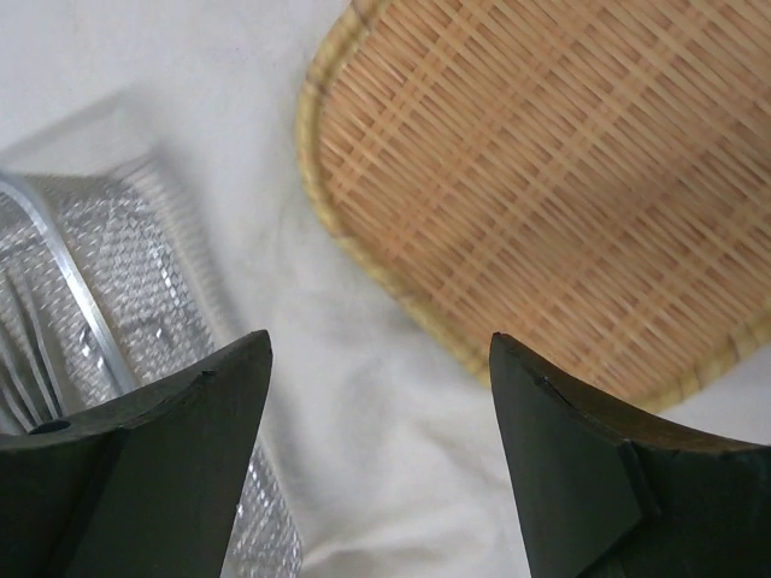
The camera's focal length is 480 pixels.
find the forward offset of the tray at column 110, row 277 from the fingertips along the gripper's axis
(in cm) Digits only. 5.1
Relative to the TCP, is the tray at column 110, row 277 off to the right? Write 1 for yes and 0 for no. 0
